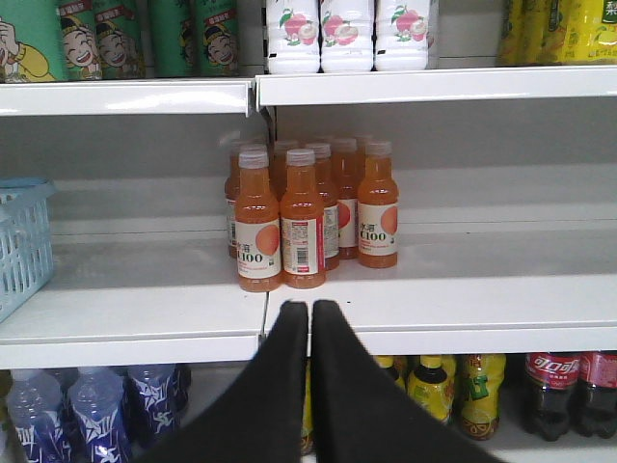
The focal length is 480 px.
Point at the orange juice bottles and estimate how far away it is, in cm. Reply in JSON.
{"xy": [308, 218], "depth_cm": 65.5}
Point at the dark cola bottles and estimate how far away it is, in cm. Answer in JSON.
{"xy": [554, 385], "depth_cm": 75.1}
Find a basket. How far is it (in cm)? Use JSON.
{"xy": [21, 241], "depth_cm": 63.9}
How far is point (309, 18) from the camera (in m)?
0.549
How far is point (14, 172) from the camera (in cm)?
85.7
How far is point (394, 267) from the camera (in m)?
0.747
